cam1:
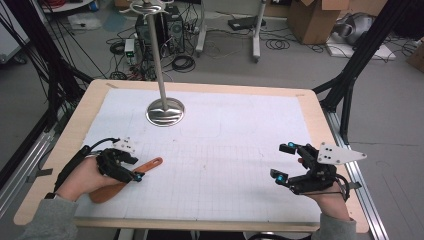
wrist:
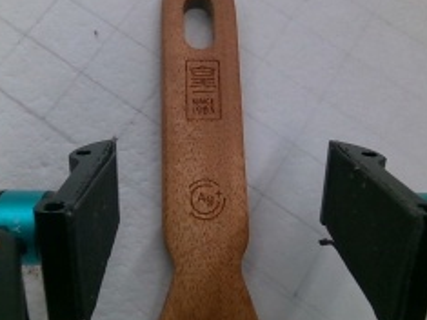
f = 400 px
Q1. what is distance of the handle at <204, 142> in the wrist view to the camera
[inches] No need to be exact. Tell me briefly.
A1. 5 inches from the camera.

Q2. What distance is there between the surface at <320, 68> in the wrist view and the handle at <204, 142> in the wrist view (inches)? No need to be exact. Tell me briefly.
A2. Roughly 2 inches.

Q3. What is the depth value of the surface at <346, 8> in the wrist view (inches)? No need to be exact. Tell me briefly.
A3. Maybe 6 inches.

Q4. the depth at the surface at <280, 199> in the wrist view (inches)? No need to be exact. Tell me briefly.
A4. 5 inches.

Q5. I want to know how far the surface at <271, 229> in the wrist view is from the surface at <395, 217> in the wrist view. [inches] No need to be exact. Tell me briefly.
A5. Roughly 2 inches.

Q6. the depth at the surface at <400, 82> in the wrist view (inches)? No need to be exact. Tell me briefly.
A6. 6 inches from the camera.

